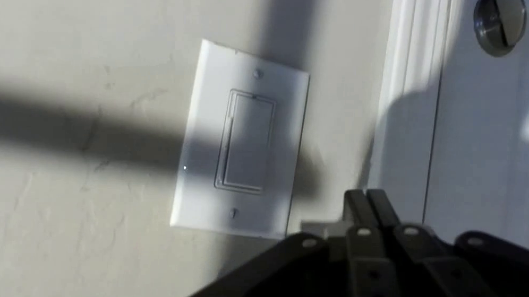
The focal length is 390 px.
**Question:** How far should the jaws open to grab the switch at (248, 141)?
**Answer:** 3.2 cm.

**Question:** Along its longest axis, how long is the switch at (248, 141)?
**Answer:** 6.7 cm.

